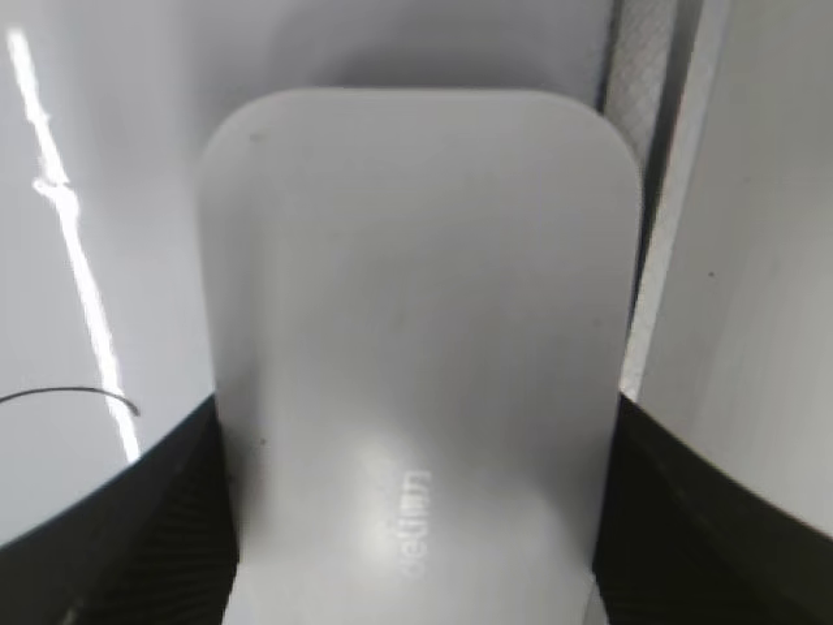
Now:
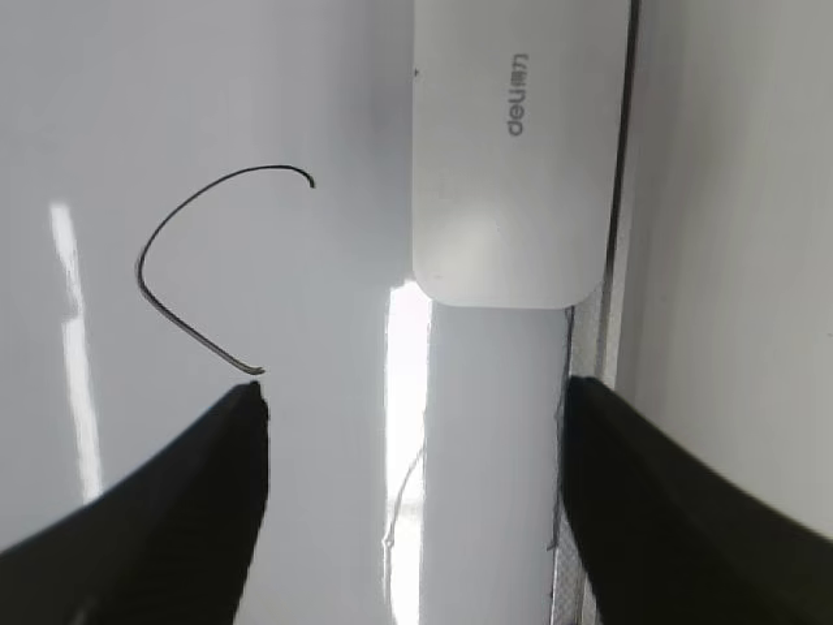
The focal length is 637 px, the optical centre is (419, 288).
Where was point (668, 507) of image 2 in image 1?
on the gripper
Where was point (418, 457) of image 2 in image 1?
out of view
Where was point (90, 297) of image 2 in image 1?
out of view
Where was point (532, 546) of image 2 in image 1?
out of view
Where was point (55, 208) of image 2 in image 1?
out of view
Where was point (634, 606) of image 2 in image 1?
on the gripper
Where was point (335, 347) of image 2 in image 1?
hidden
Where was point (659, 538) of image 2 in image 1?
on the gripper
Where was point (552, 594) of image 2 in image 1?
out of view
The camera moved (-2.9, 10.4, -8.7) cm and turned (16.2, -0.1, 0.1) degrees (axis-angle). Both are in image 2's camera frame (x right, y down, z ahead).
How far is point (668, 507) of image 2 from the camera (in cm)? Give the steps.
Same point in image 1: it moves with the camera, so can't triangulate
Depth by eye ≈ 7.7 cm
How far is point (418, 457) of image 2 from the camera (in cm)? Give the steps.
Same point in image 1: out of view, so can't triangulate
Depth by eye ≈ 25.0 cm
